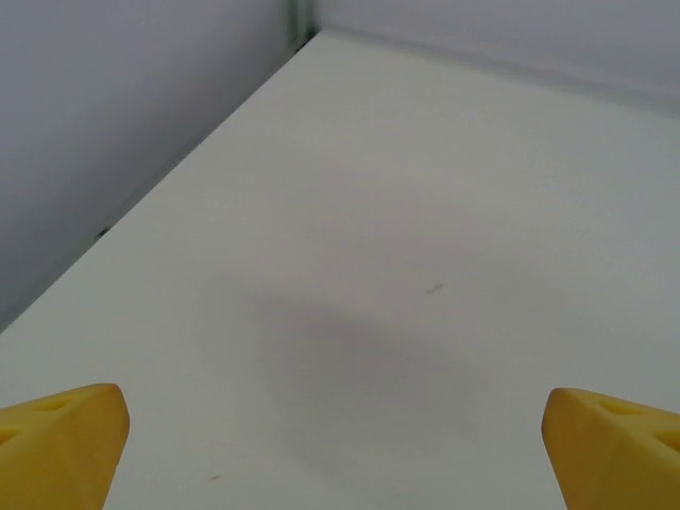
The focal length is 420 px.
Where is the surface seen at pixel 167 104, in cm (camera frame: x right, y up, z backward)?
(-16.0, 14.2, -39.2)

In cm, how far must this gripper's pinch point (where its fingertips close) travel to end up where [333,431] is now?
13.6

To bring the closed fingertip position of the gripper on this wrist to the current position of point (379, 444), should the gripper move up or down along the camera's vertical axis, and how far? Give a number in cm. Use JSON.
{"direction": "down", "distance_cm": 6.3}

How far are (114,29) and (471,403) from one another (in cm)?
36.7

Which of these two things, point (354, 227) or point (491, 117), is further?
point (491, 117)

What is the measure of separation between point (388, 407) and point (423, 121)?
24.7 cm

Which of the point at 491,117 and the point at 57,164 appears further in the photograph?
the point at 491,117

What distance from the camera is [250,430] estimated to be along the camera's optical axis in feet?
0.711

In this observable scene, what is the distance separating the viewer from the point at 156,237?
0.289m

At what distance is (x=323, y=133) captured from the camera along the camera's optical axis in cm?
35.4

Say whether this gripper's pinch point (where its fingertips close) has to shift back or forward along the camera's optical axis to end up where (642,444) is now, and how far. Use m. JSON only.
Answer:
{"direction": "back", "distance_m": 0.026}

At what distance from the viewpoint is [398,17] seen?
1.571 feet

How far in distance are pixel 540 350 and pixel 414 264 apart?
90 mm

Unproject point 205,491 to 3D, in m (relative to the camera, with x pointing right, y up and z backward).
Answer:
(-0.064, -0.115, -0.201)

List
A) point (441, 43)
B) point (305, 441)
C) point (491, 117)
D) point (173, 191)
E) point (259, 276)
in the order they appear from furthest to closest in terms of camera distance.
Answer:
point (441, 43) → point (491, 117) → point (173, 191) → point (259, 276) → point (305, 441)

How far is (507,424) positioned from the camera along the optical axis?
218mm

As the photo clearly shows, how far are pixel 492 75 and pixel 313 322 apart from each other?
12.27 inches

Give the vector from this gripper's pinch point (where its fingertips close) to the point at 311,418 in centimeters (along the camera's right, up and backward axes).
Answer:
(-1.5, -5.2, -12.7)

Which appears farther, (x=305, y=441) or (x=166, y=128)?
(x=166, y=128)

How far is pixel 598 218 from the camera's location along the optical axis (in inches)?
11.78

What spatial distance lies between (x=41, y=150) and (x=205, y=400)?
226mm

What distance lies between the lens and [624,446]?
0.230ft

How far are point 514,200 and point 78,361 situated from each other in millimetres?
308

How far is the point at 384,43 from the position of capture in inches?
17.79

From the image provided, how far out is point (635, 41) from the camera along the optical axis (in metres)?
0.412

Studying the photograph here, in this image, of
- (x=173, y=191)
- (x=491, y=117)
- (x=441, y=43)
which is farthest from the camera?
(x=441, y=43)

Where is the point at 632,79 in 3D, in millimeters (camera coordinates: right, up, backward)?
(303, 180, -422)
